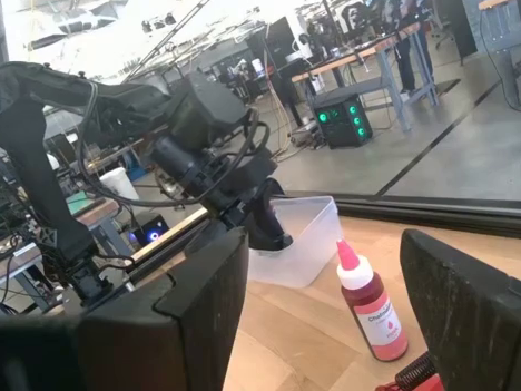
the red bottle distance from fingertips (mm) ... 203
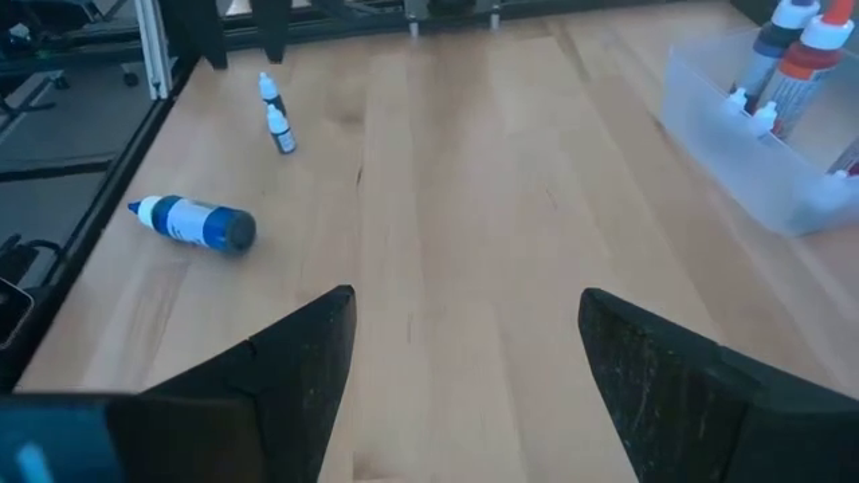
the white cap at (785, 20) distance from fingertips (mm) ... 422
